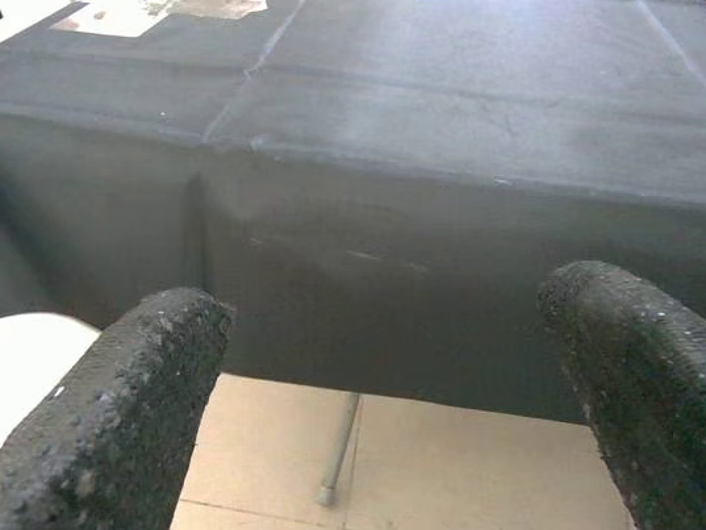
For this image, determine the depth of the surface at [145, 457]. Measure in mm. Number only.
67
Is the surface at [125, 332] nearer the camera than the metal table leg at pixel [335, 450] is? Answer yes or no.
Yes.
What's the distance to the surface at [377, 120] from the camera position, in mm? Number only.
289
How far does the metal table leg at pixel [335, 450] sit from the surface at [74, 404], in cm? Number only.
92.9
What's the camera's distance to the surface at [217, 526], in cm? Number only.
84.6
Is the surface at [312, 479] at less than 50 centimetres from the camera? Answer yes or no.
No.
